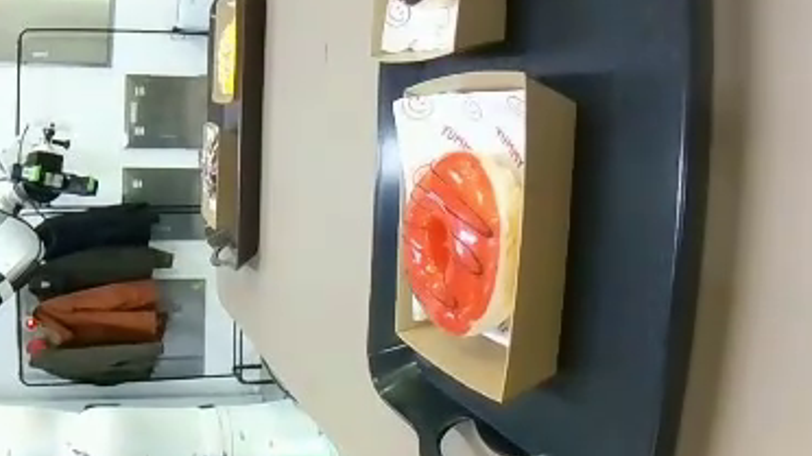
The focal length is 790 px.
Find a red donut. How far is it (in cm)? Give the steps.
Pixel: (461, 204)
Edges: (452, 332), (464, 153)
Apparent size = √((464 − 452)² + (332 − 153)²) = 179 px
True size ≈ 8.9 cm
Distance = focal length × true size ÷ apparent size = 790 × 8.9 ÷ 179 = 39.3 cm
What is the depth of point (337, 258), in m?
0.696
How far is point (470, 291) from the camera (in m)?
0.377
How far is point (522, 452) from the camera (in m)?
0.389
